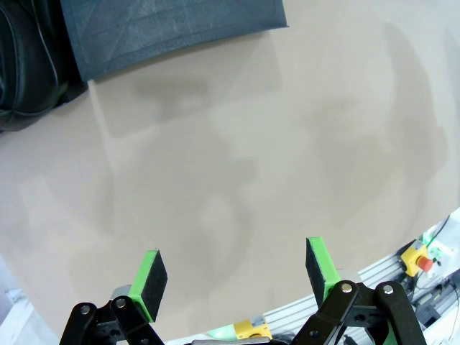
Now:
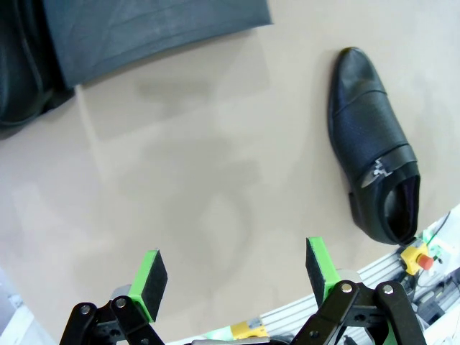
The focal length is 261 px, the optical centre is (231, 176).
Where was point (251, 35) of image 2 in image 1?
[264, 37]
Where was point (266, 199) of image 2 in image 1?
[274, 198]
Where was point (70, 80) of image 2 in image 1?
[84, 75]
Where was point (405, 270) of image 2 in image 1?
[405, 272]
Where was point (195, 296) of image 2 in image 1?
[201, 293]
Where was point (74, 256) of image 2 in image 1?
[80, 251]
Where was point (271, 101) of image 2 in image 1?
[282, 102]
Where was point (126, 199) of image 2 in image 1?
[136, 195]
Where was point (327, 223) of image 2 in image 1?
[332, 223]
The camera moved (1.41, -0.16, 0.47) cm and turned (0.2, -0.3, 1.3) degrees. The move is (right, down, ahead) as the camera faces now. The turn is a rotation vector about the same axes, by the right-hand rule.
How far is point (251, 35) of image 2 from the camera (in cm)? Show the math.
Same point in image 1: (264, 37)
Lens distortion: too large to triangulate
Depth by eye ≈ 28.7 cm
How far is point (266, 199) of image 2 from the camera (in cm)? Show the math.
Same point in image 1: (274, 198)
Lens distortion: small
Without the rotation = (274, 198) rotated by (-0.2, 0.3, -1.3) degrees = (276, 198)
Parallax in x = 276 − 266 = 10 px
Pixels from centre = 276 − 231 = 45 px
Depth = (focal length × move right − pixels from centre × move ahead) / parallax = (261 × 1.41 − 45 × 0.47) / 10 = (368.01 − 21.15) / 10 = 346.86 / 10 = 34.7 cm
